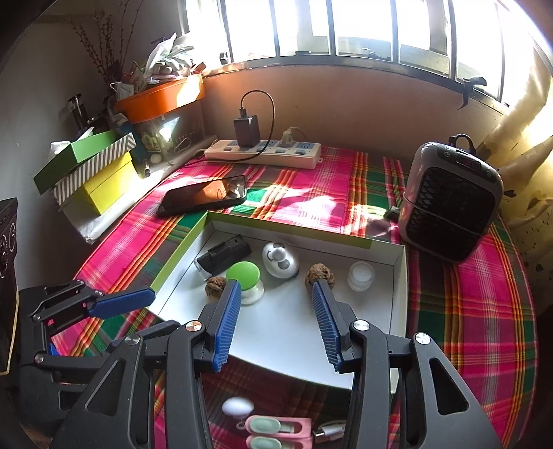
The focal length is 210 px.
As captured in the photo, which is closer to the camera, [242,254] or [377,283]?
[377,283]

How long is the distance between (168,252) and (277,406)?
23.6 centimetres

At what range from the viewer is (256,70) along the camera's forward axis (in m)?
0.428

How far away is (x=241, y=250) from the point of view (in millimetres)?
237

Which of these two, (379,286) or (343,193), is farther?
(343,193)

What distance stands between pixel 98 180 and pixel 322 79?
552mm

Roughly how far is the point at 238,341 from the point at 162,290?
0.100 meters

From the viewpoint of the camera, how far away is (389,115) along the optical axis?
37.1 cm

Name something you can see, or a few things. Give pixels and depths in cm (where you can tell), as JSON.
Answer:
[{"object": "small white jar", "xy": [360, 275], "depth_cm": 19.4}, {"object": "pink case", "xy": [277, 430]}]

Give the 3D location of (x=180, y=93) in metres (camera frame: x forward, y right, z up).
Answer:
(0.415, -0.239, 0.350)

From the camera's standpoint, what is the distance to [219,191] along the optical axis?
34.3 centimetres

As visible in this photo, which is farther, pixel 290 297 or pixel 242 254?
pixel 242 254

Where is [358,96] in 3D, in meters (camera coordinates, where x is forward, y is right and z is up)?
(0.376, 0.185, 0.299)

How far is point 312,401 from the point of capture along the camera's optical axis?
134 millimetres

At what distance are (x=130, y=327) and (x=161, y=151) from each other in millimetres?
478

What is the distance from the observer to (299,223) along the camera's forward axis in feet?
0.924

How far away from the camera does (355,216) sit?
0.281 metres

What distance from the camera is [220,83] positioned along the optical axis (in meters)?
0.483
